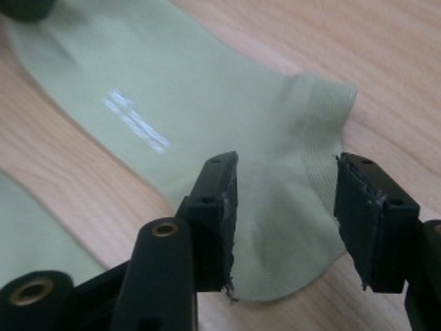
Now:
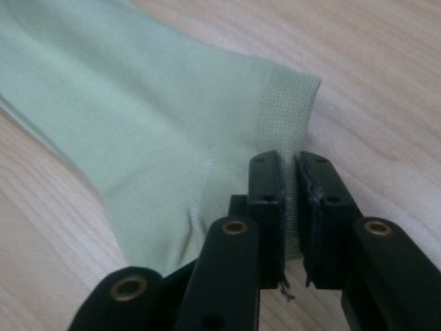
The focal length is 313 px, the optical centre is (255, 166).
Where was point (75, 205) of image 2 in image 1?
[136, 209]
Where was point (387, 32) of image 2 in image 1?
[434, 58]
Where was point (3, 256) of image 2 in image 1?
[65, 257]
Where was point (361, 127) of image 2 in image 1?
[413, 146]
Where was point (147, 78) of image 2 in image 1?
[208, 90]
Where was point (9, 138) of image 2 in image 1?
[71, 142]
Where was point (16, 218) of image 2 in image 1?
[77, 219]
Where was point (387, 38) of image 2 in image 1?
[435, 64]
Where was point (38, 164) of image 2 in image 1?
[99, 168]
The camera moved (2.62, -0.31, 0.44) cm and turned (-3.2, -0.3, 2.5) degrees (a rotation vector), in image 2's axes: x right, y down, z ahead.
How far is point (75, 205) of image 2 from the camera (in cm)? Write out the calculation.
Match in image 1: (136, 209)
Lens distortion: small
Corrected for the turn = (136, 209) rotated by (3.2, 0.3, -2.5) degrees = (140, 196)
Shift in x = 140 - 75 = 65 px
Pixels from centre = 140 - 255 = -115 px
Depth = (focal length * move right - pixels from centre * move ahead) / shift = (313 * 2.62 - (-115) * 0.44) / 65 = (820.06 - (-50.6)) / 65 = 870.66 / 65 = 13.4 cm
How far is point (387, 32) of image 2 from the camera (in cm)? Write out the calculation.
Match in image 1: (434, 58)
Lens distortion: small
Corrected for the turn = (434, 58) rotated by (3.2, 0.3, -2.5) degrees = (435, 30)
Shift in x = 435 - 387 = 48 px
Pixels from centre = 435 - 255 = 180 px
Depth = (focal length * move right - pixels from centre * move ahead) / shift = (313 * 2.62 - 180 * 0.44) / 48 = (820.06 - 79.2) / 48 = 740.86 / 48 = 15.4 cm
